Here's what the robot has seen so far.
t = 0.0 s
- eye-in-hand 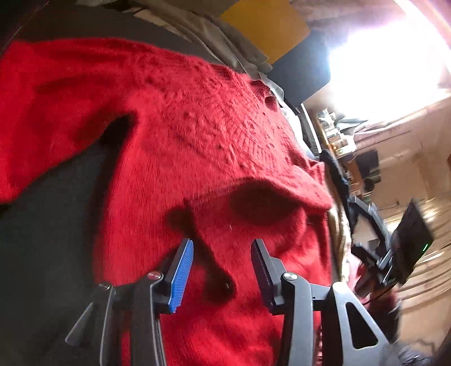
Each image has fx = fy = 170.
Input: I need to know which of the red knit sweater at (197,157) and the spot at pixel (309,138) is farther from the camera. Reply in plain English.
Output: Of the red knit sweater at (197,157) and the spot at pixel (309,138), the camera is farther from the spot at pixel (309,138).
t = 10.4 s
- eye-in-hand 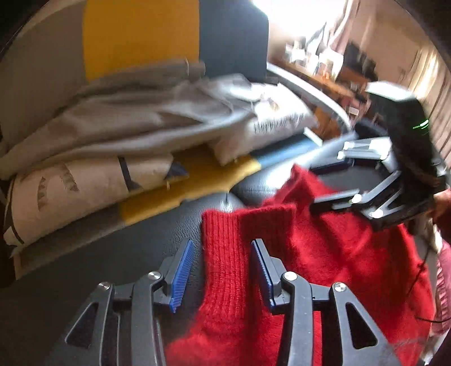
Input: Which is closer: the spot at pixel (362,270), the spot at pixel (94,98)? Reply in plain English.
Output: Weighing the spot at pixel (362,270) against the spot at pixel (94,98) for camera distance, the nearer is the spot at pixel (362,270).
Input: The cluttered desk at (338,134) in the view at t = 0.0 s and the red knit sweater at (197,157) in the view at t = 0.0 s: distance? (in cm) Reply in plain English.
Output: The estimated distance from the red knit sweater at (197,157) in the view at t = 0.0 s to the cluttered desk at (338,134) in the view at t = 0.0 s is 149.8 cm.
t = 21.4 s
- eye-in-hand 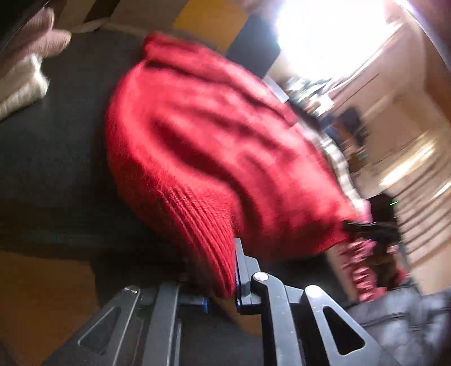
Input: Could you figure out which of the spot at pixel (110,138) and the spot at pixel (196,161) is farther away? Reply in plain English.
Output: Given the spot at pixel (110,138) and the spot at pixel (196,161), the farther one from the lens is the spot at pixel (196,161).
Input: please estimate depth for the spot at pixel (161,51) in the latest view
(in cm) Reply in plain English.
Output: The distance from the camera to the spot at pixel (161,51) in the latest view is 24.5 cm.
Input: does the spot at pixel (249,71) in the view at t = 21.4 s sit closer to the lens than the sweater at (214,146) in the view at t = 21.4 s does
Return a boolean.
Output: false
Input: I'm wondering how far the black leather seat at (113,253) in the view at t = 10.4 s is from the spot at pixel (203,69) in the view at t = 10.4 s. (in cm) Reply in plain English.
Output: The distance from the spot at pixel (203,69) in the view at t = 10.4 s to the black leather seat at (113,253) in the view at t = 10.4 s is 58.1 cm.
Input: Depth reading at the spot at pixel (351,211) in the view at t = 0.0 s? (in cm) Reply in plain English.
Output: Looking through the camera, the spot at pixel (351,211) in the view at t = 0.0 s is about 54.1 cm away.
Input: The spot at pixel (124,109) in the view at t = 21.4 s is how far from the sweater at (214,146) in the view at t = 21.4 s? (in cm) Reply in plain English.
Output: The sweater at (214,146) in the view at t = 21.4 s and the spot at pixel (124,109) in the view at t = 21.4 s sit about 11.0 cm from each other.
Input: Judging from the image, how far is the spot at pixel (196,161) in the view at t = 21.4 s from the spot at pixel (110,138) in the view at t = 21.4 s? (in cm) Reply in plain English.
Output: From the spot at pixel (196,161) in the view at t = 21.4 s to the spot at pixel (110,138) in the view at t = 21.4 s it is 8.5 cm.
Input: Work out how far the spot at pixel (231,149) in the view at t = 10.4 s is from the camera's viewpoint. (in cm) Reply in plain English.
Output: Relative to the camera, the spot at pixel (231,149) in the view at t = 10.4 s sits at a depth of 45.0 cm.
